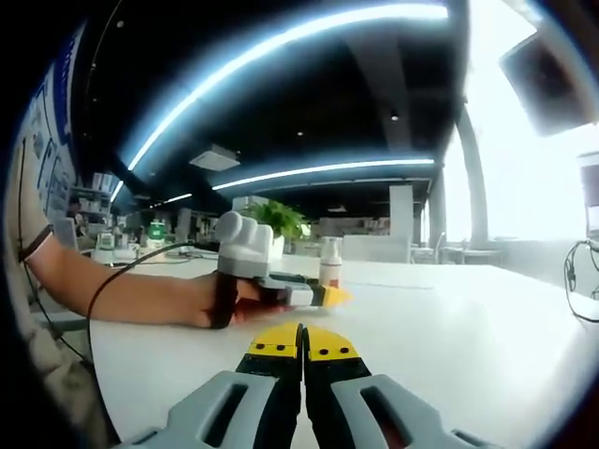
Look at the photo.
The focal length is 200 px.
How far does the surface at 240,242 sit from the surface at 392,355, in meters? Reply in plain English. The vector from the surface at 392,355 to the surface at 240,242 has a length of 0.21m.
What's the depth to the surface at 142,196, in meters? Reply in plain English. The surface at 142,196 lies at roughly 4.07m from the camera.
I'd like the distance from the camera to the surface at 392,355. (in meters) Reply in plain English. From the viewpoint of this photo, the surface at 392,355 is 0.16m away.
what is distance of the surface at 291,172 to the camera
(in meters) Reply in plain English. Relative to the camera, the surface at 291,172 sits at a depth of 4.21m.
